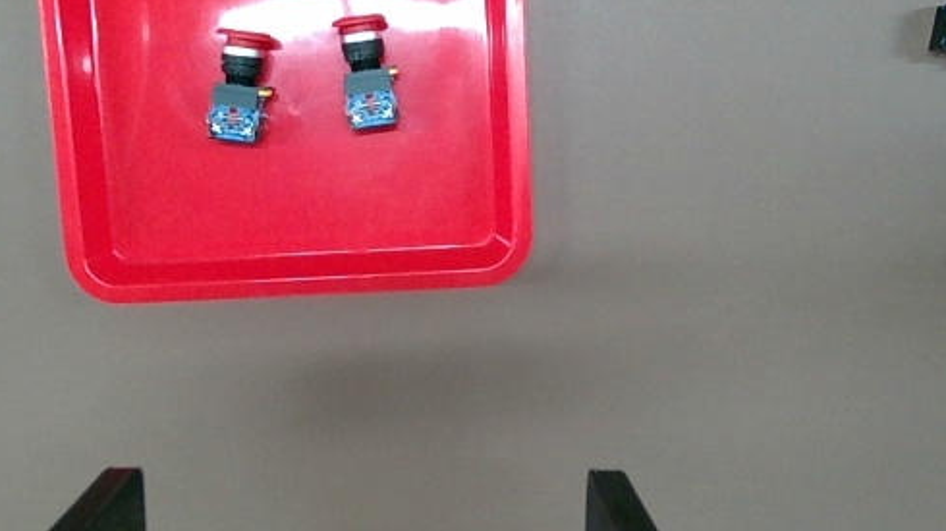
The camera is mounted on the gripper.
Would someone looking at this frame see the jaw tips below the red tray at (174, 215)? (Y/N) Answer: Y
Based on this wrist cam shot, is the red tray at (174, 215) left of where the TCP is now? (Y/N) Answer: Y
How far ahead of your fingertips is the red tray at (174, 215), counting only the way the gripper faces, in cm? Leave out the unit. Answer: 39
